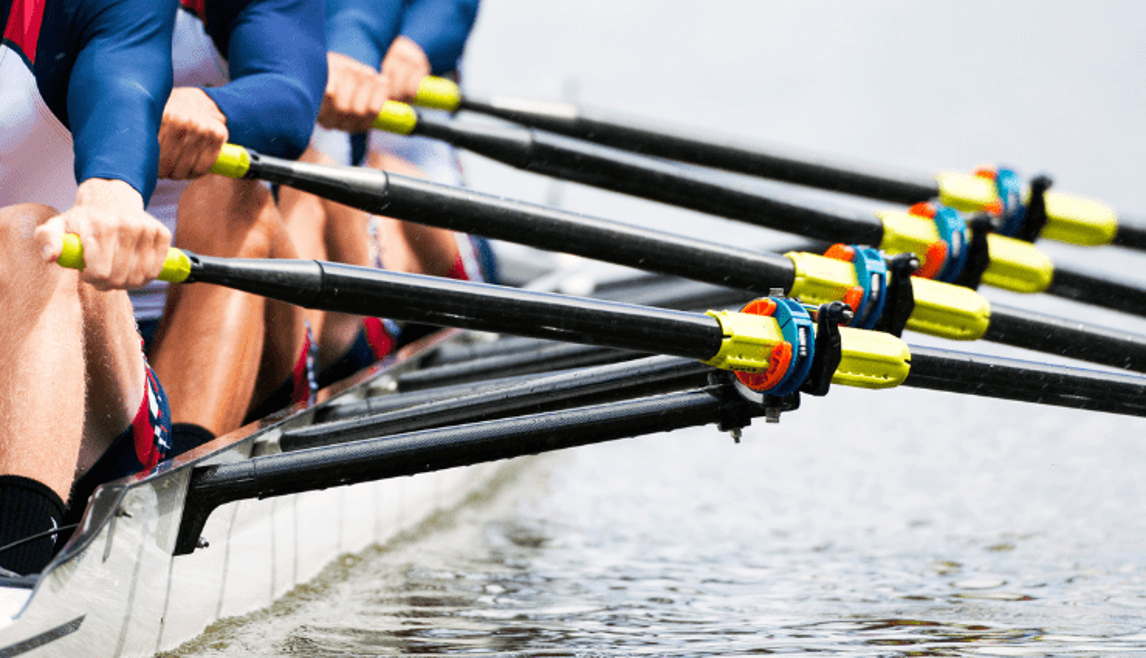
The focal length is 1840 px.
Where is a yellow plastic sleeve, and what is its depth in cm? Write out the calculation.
Position in the image: (999, 250)
Opposite edges: (877, 215), (1053, 276)
Size in pixels = √((1053 - 877)² + (276 - 215)²) = 186 px
True size ≈ 25.0 cm
Distance = focal length · true size / size in pixels = 1840 · 25.0 / 186 = 247.3 cm
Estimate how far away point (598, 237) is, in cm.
207.1
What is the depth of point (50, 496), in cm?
163.7
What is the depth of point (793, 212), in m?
2.46
